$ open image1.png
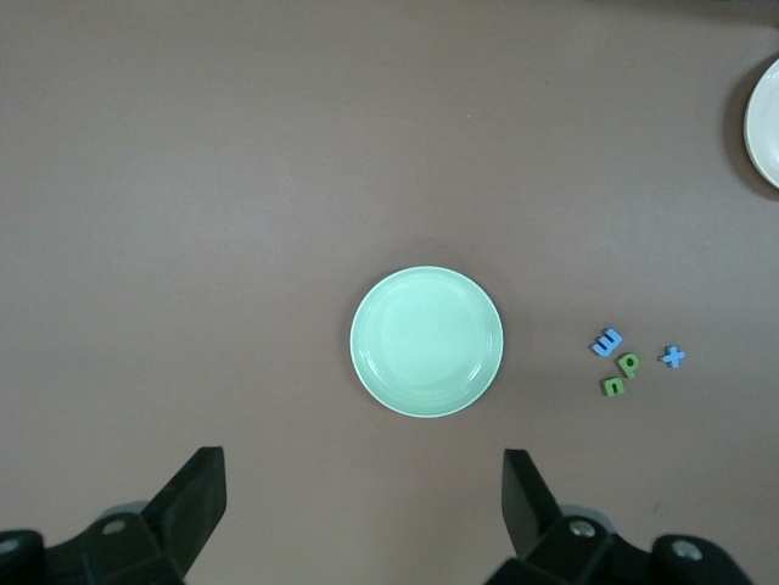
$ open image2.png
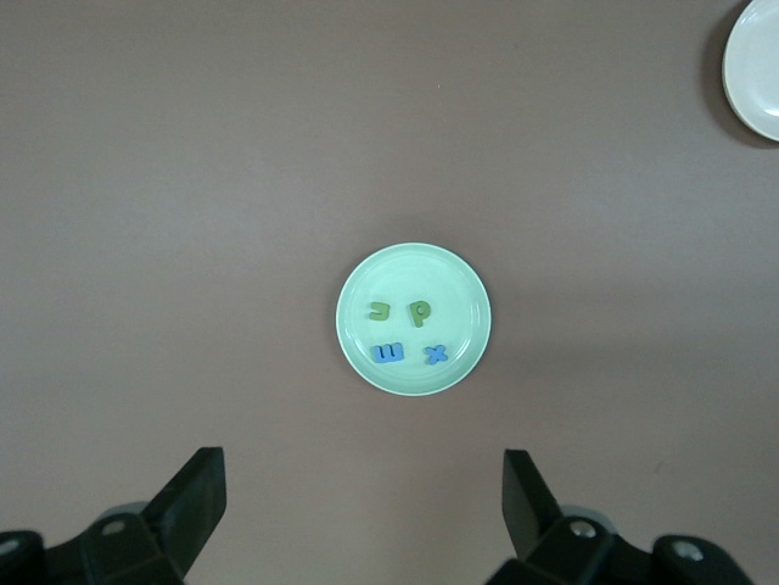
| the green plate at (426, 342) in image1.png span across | 8 inches. |
